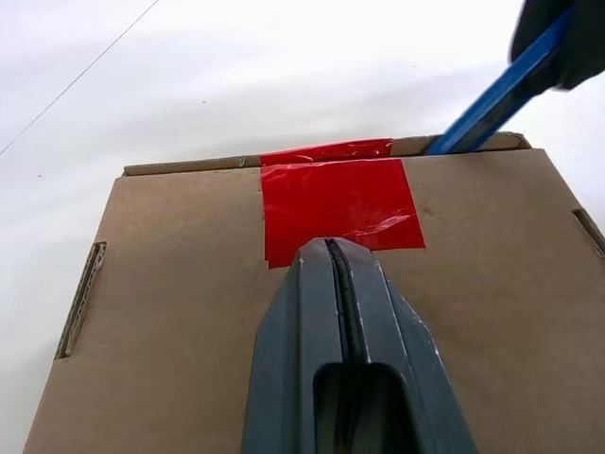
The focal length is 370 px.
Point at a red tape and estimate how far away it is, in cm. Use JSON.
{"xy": [357, 200], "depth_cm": 12.1}
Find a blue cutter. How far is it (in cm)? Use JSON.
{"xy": [503, 99], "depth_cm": 12.9}
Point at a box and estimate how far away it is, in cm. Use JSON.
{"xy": [505, 284], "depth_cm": 10.3}
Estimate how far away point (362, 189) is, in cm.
12.4
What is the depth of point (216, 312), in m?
0.098
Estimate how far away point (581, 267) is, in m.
0.104
